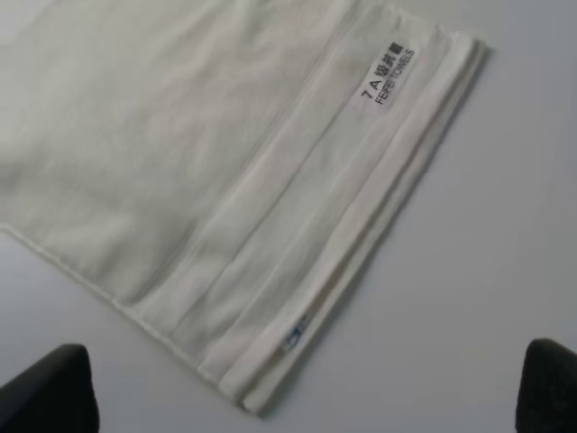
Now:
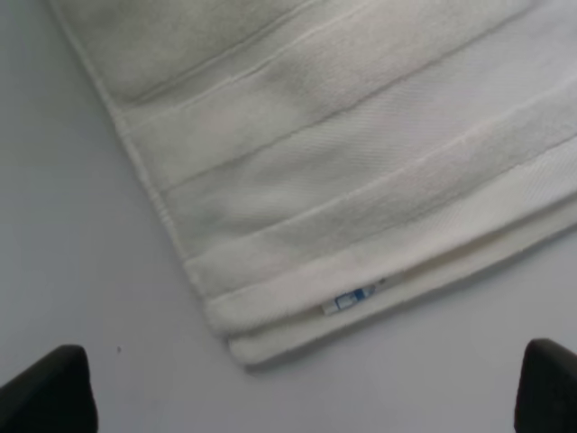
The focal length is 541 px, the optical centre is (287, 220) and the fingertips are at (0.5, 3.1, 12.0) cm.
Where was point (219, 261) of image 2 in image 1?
[216, 356]
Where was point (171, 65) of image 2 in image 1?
[149, 270]
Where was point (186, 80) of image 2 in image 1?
[159, 274]
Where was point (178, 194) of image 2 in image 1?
[177, 333]
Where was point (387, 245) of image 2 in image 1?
[298, 297]
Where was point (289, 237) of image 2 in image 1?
[246, 322]
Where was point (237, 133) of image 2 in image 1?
[197, 284]
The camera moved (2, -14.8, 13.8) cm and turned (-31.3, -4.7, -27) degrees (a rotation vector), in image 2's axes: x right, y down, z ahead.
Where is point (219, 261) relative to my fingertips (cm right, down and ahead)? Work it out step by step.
Match in image 1: (216, 356)
Lens distortion: small
Without the rotation = (216, 356) rotated by (31.3, 4.7, 27) degrees = (275, 25)
Disparity in y = 25 - 261 = -236 px
Pixels from centre = 25 - 220 = -195 px
Depth = (focal length * move down - pixels from centre * move ahead) / disparity = (541 * (-14.8) - (-195) * 13.8) / (-236) = (-8006.8 - (-2691)) / (-236) = -5315.8 / (-236) = 22.5 cm
Right of the camera = (x - centre x) * depth / focal length = (219 - 287) * 22.5 / 541 = -2.8 cm
Down from the camera = (y - centre y) * depth / focal length = (261 - 220) * 22.5 / 541 = 1.7 cm
Offset = (right, down, depth) - fingertips = (-2.8, 1.7, 22.5) - (0.5, 3.1, 12.0) = (-3.3, -1.4, 10.5) cm
Between the fingers? no
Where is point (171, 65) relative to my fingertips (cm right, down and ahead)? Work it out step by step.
Match in image 1: (149, 270)
Lens distortion: small
Without the rotation = (149, 270) rotated by (31.3, 4.7, 27) degrees = (246, -101)
Disparity in y = -101 - 65 = -166 px
Pixels from centre = -101 - 220 = -321 px
Depth = (focal length * move down - pixels from centre * move ahead) / disparity = (541 * (-14.8) - (-321) * 13.8) / (-166) = (-8006.8 - (-4429.8)) / (-166) = -3577 / (-166) = 21.5 cm
Right of the camera = (x - centre x) * depth / focal length = (171 - 287) * 21.5 / 541 = -4.6 cm
Down from the camera = (y - centre y) * depth / focal length = (65 - 220) * 21.5 / 541 = -6.2 cm
Offset = (right, down, depth) - fingertips = (-4.6, -6.2, 21.5) - (0.5, 3.1, 12.0) = (-5.1, -9.3, 9.5) cm
Between the fingers? no
